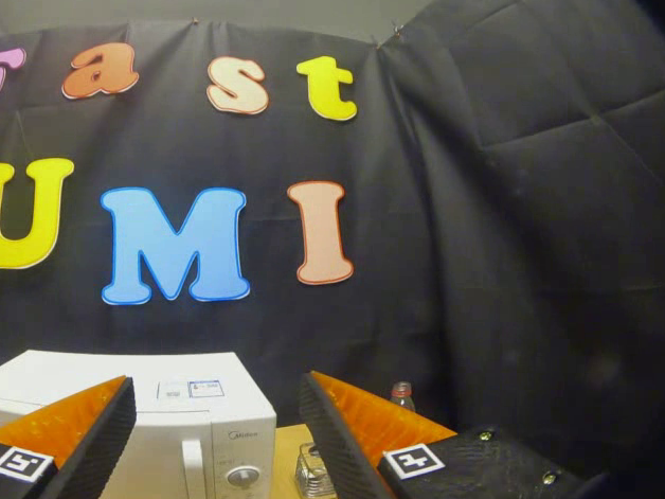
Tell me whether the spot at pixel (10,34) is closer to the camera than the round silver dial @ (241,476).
nope
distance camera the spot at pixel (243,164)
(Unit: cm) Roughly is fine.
The depth is 82 centimetres.
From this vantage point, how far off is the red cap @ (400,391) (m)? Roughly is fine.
Around 0.46 metres.
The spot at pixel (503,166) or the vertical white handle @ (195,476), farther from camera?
The more distant is the spot at pixel (503,166).
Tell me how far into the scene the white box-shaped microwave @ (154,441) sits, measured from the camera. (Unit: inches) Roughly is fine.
Approximately 11 inches.
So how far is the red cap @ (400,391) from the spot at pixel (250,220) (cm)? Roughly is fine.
Looks like 55 centimetres.
